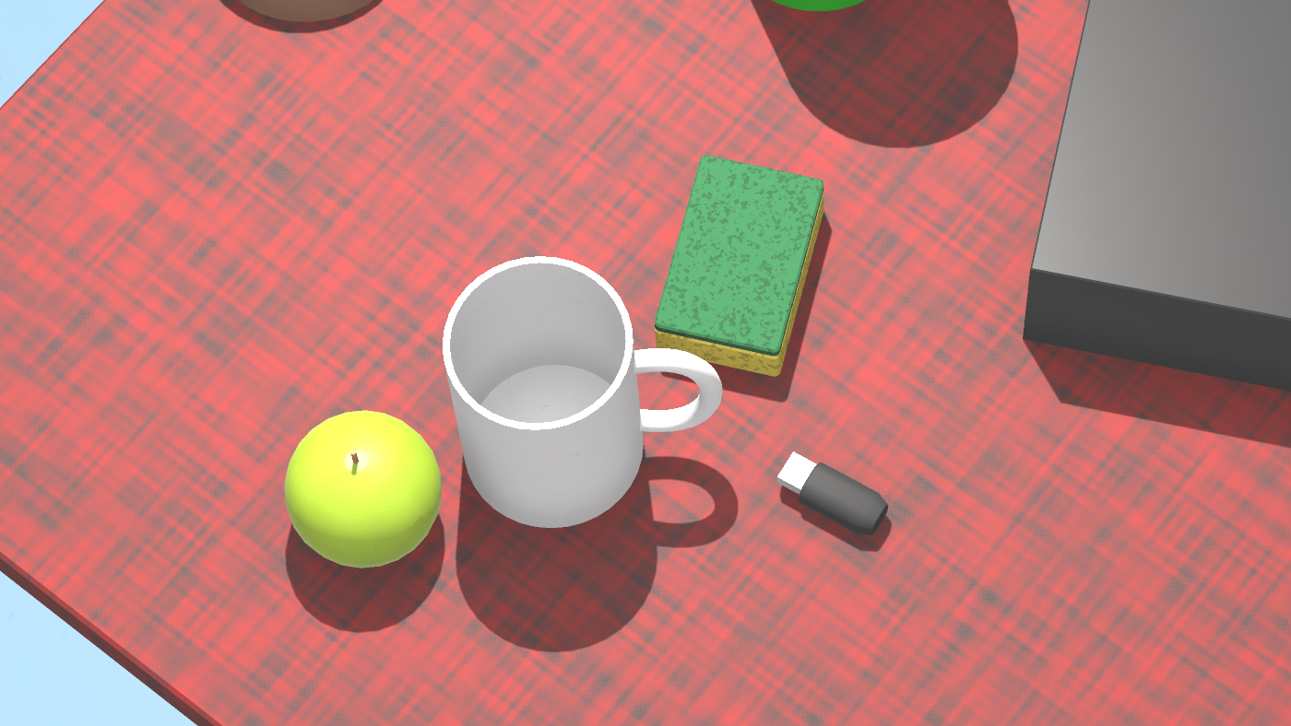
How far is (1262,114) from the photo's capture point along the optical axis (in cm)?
181.7

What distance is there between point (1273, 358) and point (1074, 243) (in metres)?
0.105

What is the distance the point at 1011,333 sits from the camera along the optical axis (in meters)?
1.859

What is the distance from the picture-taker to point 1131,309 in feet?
5.914

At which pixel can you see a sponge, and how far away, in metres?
[740,264], 1.847 metres

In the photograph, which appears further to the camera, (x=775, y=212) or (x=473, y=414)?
(x=775, y=212)

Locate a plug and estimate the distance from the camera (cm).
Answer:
(834, 495), 181.2 cm

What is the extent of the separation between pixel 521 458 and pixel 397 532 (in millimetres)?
68

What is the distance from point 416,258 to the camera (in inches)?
74.28

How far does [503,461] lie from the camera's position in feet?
5.804

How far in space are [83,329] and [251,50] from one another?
160 mm

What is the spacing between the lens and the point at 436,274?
1883mm

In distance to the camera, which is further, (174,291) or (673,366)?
(174,291)

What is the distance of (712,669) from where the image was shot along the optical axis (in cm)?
179.9

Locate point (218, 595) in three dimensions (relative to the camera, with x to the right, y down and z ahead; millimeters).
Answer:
(-189, 103, 1823)

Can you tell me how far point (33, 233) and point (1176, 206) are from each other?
1.718 ft

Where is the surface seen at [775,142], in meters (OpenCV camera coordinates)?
(0.060, -0.102, 1.904)

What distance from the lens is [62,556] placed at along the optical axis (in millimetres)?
1833
